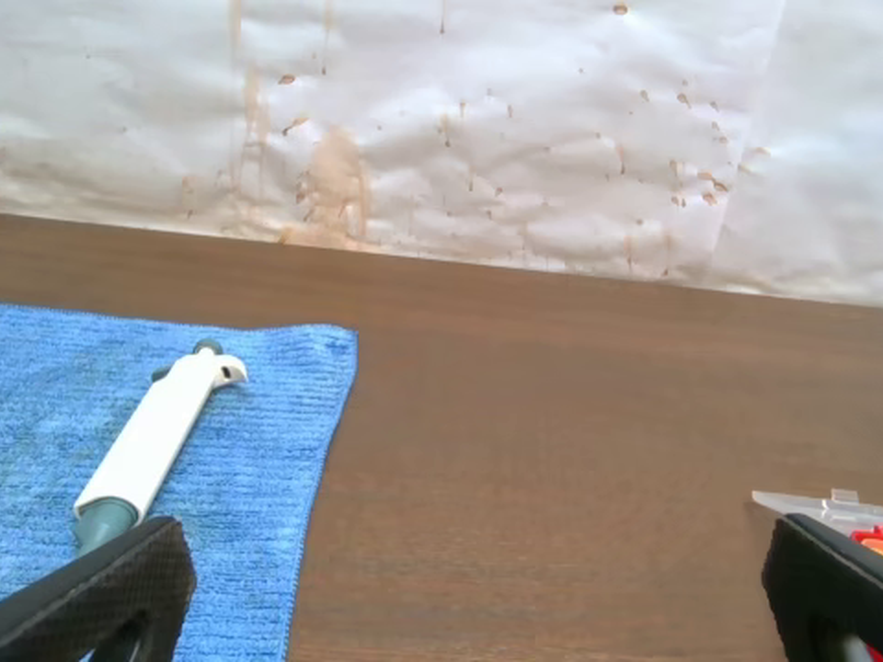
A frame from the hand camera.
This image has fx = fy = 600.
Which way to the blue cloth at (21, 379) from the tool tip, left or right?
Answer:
Left!
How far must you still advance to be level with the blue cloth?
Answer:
The blue cloth: 23.0 cm.
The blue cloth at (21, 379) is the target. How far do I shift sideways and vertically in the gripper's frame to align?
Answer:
The gripper should go 29.4 cm to the left and 11.8 cm down.
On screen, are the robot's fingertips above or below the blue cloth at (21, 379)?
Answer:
The robot's fingertips appear below the blue cloth at (21, 379) in the camera image.
